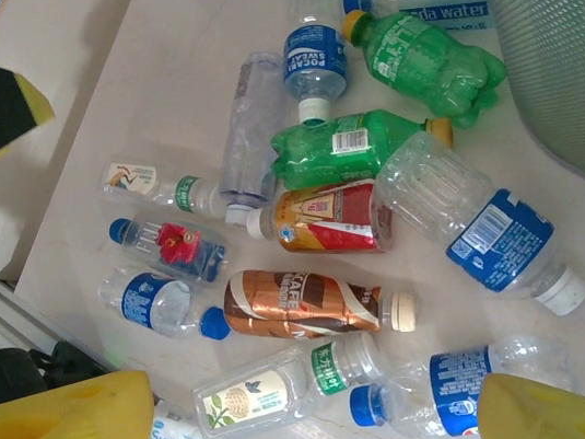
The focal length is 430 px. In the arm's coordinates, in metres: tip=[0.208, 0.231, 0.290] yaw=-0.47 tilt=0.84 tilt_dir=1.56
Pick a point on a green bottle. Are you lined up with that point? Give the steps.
Green bottle: pixel (412, 54)
Going straight down, the gripper lands at: (460, 369)
Gap right in the image: about -0.016 m
Gap up in the image: about 0.245 m
Image right, in the arm's axes = (cos(yaw), sin(yaw)) = (cos(-0.47), sin(-0.47)) = (0.892, -0.453)
Image up, in the arm's axes = (-sin(yaw), cos(yaw)) = (0.453, 0.892)
Move = gap right * image right + gap up * image up = -0.016 * (0.892, -0.453) + 0.245 * (0.453, 0.892) = (0.097, 0.226) m
Goal = tip + move = (0.208, 0.231) + (0.097, 0.226) = (0.305, 0.457) m
Distance to move = sqrt(0.097^2 + 0.226^2) = 0.246 m
Lined up (within 0.02 m)? 0.246 >= 0.02, so no
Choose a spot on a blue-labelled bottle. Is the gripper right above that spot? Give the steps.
Blue-labelled bottle: pixel (315, 48)
Going straight down, the gripper lands at: (460, 369)
Gap right in the image: about -0.104 m
Gap up in the image: about 0.282 m
Image right, in the arm's axes = (cos(yaw), sin(yaw)) = (cos(-0.47), sin(-0.47)) = (0.892, -0.453)
Image up, in the arm's axes = (-sin(yaw), cos(yaw)) = (0.453, 0.892)
Move = gap right * image right + gap up * image up = -0.104 * (0.892, -0.453) + 0.282 * (0.453, 0.892) = (0.035, 0.299) m
Goal = tip + move = (0.208, 0.231) + (0.035, 0.299) = (0.243, 0.530) m
Distance to move = sqrt(0.035^2 + 0.299^2) = 0.301 m
Lined up (within 0.02 m)? 0.301 >= 0.02, so no
